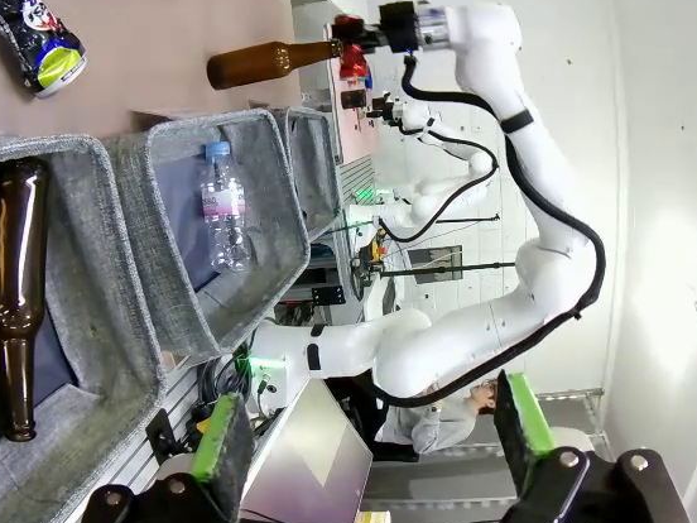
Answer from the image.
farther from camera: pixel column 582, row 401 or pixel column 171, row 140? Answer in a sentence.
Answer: Of pixel column 582, row 401 and pixel column 171, row 140, the one farther from the camera is pixel column 582, row 401.
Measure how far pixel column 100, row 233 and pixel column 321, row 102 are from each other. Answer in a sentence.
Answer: Pixel column 321, row 102 lies at a distance from pixel column 100, row 233 of about 1.79 m.
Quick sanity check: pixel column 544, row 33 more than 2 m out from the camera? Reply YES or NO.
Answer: YES
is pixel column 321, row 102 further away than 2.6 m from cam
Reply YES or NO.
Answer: NO
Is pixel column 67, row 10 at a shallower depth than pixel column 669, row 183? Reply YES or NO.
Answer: YES
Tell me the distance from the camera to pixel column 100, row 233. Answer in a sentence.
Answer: Along the camera's viewing axis, pixel column 100, row 233 is 0.32 m out.
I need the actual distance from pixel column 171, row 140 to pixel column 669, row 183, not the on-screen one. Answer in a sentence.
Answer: The distance from pixel column 171, row 140 to pixel column 669, row 183 is 2.93 m.
